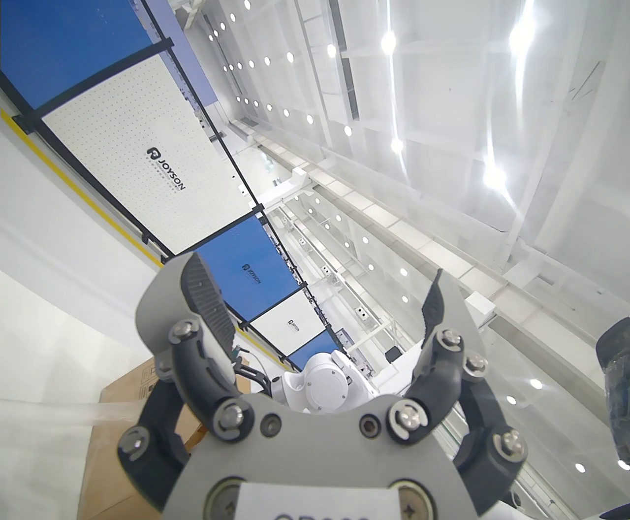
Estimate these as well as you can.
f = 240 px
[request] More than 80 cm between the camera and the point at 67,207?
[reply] yes
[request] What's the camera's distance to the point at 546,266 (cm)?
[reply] 737.6 cm
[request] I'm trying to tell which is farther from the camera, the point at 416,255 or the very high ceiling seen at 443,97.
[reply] the point at 416,255
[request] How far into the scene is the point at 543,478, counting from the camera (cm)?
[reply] 719.0 cm
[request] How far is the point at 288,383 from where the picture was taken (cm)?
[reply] 41.6 cm
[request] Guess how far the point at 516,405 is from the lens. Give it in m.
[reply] 8.230 m
